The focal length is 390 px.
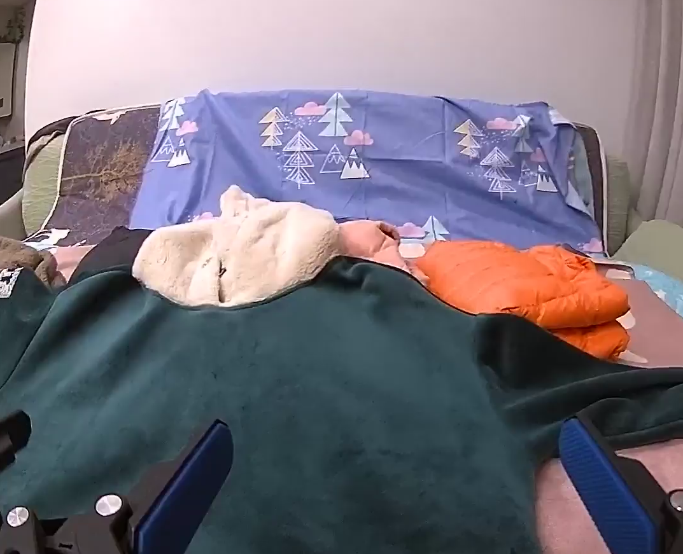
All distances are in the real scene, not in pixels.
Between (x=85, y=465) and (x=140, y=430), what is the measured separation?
2.23 inches

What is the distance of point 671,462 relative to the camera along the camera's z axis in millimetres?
221

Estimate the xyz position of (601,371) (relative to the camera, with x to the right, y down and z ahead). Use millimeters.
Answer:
(265, 95, 325)

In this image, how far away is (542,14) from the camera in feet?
3.489

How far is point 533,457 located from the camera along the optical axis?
228 mm

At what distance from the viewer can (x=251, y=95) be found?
1131 mm

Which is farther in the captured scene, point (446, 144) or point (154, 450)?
point (446, 144)

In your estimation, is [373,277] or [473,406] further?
[373,277]

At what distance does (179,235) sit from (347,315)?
0.220 metres

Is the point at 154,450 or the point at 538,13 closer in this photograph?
the point at 154,450

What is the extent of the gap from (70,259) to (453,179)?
3.416 feet

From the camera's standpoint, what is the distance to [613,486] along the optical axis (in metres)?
0.063

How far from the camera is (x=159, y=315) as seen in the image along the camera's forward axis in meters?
0.339

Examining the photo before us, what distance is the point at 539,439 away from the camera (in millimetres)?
239

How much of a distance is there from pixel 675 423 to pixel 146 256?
0.560 metres

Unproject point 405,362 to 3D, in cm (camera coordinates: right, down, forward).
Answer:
(5.1, 6.9, 30.4)

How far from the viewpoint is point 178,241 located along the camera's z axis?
40.6cm

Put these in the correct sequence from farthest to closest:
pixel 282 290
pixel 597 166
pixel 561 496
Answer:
pixel 597 166 > pixel 282 290 > pixel 561 496

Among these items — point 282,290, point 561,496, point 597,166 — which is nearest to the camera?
point 561,496

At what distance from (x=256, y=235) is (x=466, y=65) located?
1140 millimetres

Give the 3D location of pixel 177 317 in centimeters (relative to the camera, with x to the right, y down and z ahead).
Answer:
(-15.3, 3.5, 33.7)

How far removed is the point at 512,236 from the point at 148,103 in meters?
1.332

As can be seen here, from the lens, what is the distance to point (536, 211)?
1.052 m
